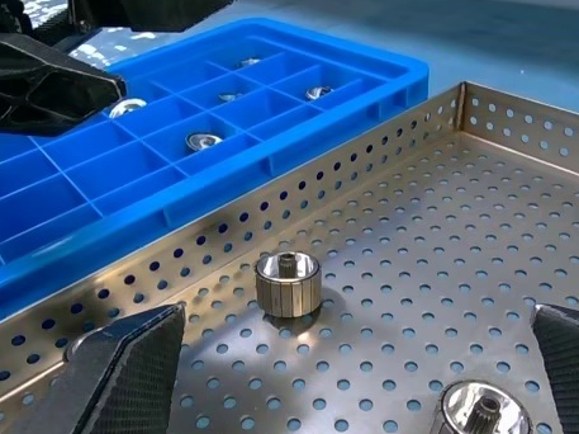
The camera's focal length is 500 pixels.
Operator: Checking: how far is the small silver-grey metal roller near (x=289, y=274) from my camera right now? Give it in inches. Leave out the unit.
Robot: 10.1
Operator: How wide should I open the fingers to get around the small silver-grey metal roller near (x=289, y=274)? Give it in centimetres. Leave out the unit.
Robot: 3.3
